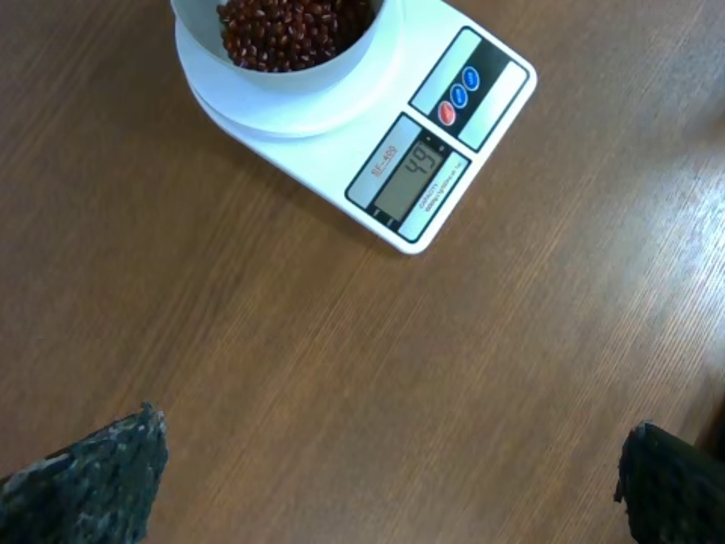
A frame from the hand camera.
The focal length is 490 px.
The distance from the camera to the scale at <431, 151> is 31.5 cm.
The distance between the lens and pixel <423, 289> is 32.3 cm.
The scene depth at pixel <647, 144> is 32.3 cm.
Measured in 3D, the distance from pixel <348, 171> to pixel <17, 510> is 26.8 cm.
The z-distance from the camera to pixel <256, 287> is 33.2 cm.
